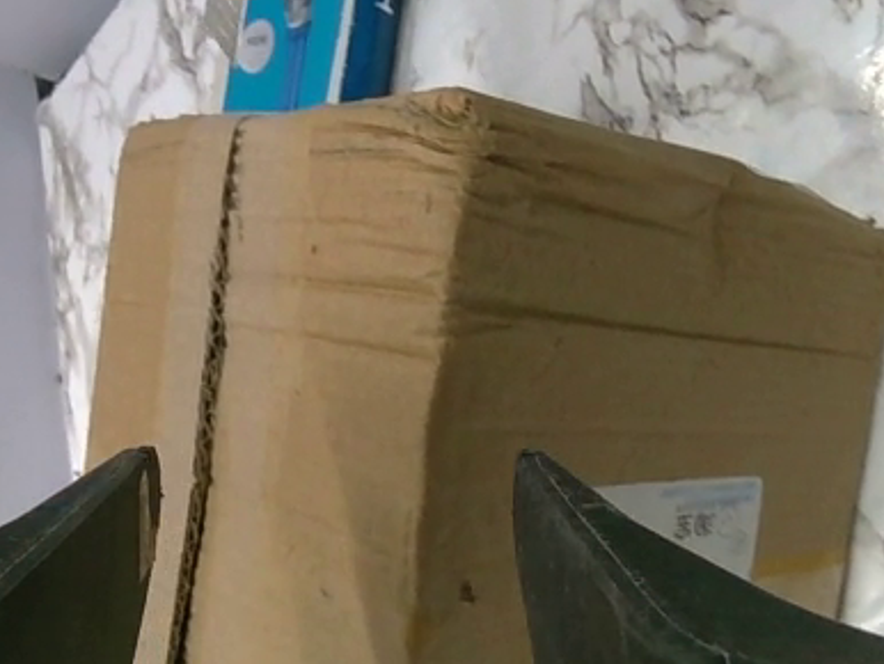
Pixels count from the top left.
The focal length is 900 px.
Prompt: If the image is read out row by row starting from the top, is the small printed label near [711, 514] reached after the blue razor pack near [317, 28]?
Response: yes

Prompt: If a plate must go to the right of both the small printed label near [711, 514] and the blue razor pack near [317, 28] in the image, which one must it go beside, the blue razor pack near [317, 28] or the small printed label near [711, 514]?
Response: the small printed label

Prompt: On the horizontal interval spanning the centers of the small printed label near [711, 514] and the blue razor pack near [317, 28], which end, right or left, is the small printed label near [711, 514] at?
Response: right

Prompt: Would an on-camera flash light the small printed label near [711, 514] less strongly than the blue razor pack near [317, 28]?
Response: no

Prompt: Moving straight at a fixed speed, which of the blue razor pack near [317, 28] or the small printed label near [711, 514] would take the camera more seconds to touch?
Response: the blue razor pack

